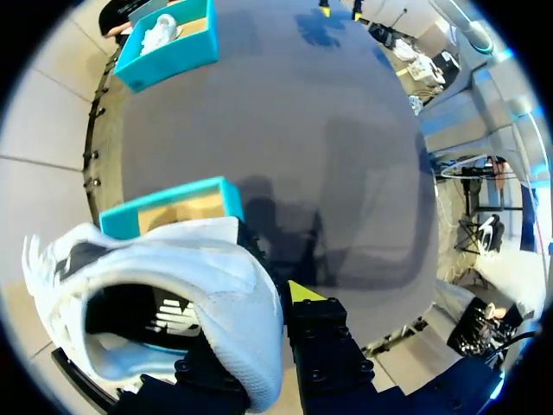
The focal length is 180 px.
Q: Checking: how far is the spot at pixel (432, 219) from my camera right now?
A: Approximately 46 centimeters
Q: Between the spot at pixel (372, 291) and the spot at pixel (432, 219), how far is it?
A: Approximately 33 centimeters
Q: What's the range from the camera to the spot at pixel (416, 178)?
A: Approximately 45 centimeters
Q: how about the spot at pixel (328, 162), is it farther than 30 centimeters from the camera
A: Yes
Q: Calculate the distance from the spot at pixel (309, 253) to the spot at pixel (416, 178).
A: Approximately 42 centimeters
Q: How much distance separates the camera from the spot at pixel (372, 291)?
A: Approximately 45 centimeters
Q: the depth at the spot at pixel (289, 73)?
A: Approximately 41 centimeters
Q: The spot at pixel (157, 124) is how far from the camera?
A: Approximately 39 centimeters
